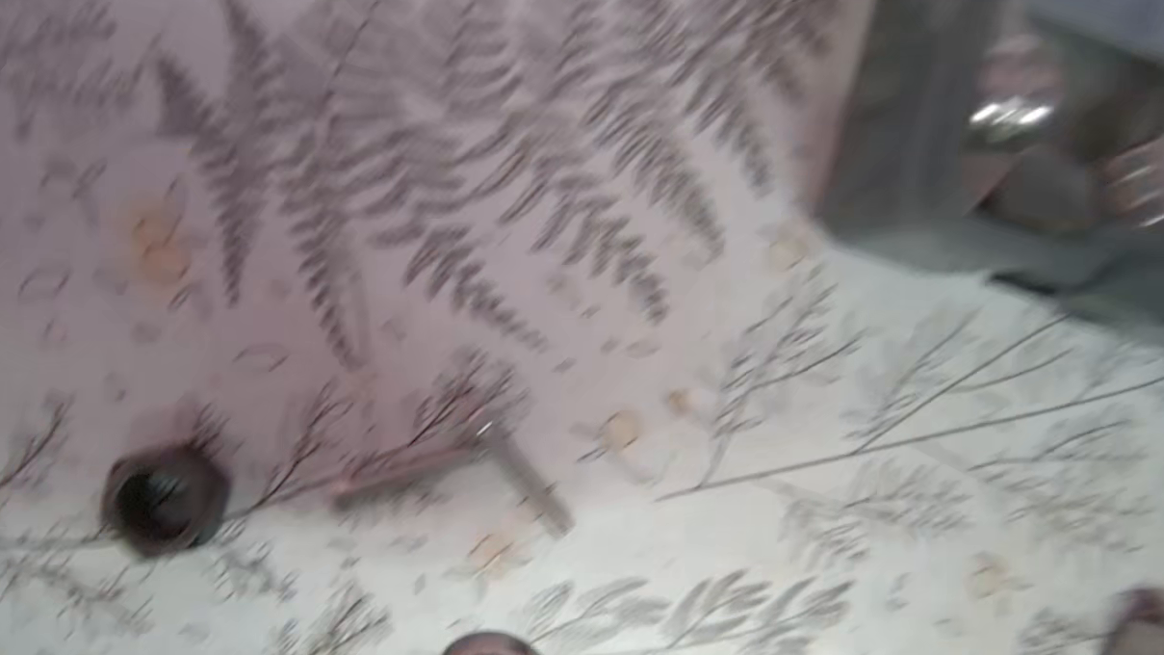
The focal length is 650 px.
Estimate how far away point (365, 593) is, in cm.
15.2
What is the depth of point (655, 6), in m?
0.15
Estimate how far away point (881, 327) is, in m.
0.16
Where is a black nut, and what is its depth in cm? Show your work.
Location: (165, 490)
Edge pixels: (153, 449), (178, 551)
Size in pixels = √((178 - 153)² + (551 - 449)²) = 105 px
True size ≈ 2.1 cm
Distance = focal length × true size / size in pixels = 650 × 2.1 / 105 = 13.0 cm
